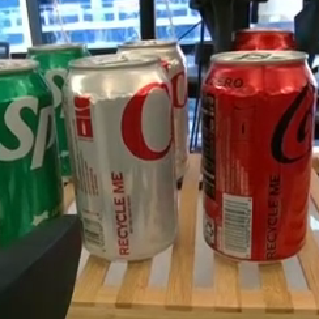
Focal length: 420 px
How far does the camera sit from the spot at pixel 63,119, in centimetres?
28.1 centimetres or so.

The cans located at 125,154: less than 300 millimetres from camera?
yes

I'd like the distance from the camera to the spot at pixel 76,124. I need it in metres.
It's 0.237 metres away.

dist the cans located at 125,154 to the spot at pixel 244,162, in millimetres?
approx 66 millimetres

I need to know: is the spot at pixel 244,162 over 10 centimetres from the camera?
yes

